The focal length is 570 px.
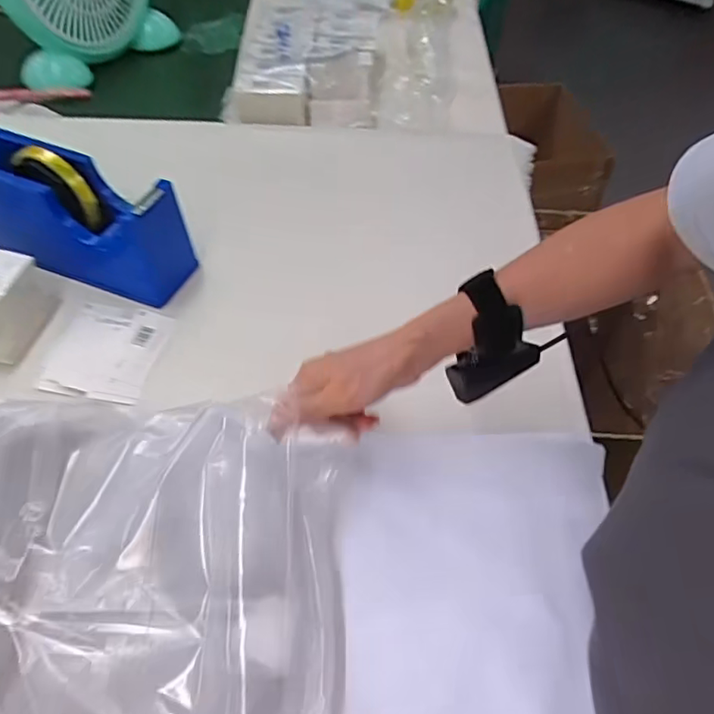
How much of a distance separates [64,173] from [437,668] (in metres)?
0.540

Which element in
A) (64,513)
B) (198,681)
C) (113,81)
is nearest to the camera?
(198,681)

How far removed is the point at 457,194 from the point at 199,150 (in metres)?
0.391

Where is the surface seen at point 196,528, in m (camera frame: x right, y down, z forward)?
(-0.104, 0.114, 0.373)

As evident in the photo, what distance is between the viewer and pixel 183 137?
859 millimetres

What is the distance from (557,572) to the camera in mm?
424

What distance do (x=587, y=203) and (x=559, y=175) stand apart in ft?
0.396

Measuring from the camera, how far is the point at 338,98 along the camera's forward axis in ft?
2.713

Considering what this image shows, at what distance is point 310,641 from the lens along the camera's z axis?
0.361 m

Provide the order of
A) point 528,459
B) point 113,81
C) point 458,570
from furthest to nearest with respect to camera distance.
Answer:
point 113,81
point 528,459
point 458,570

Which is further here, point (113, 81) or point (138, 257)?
point (113, 81)

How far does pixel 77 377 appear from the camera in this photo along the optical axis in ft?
1.774

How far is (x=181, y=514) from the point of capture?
0.371 m

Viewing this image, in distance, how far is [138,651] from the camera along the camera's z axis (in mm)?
315

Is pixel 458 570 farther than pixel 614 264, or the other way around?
pixel 458 570

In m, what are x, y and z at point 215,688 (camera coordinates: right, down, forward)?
(-0.079, 0.188, 0.311)

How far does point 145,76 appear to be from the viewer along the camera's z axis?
962 mm

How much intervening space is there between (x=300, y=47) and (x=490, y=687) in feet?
2.757

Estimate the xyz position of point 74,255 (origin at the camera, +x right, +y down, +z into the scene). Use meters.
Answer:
(-0.277, -0.097, 0.596)

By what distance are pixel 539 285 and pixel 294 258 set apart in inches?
24.09

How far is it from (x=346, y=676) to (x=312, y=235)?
68.7 centimetres

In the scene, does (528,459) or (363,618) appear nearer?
(363,618)

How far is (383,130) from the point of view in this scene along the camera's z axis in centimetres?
80.5
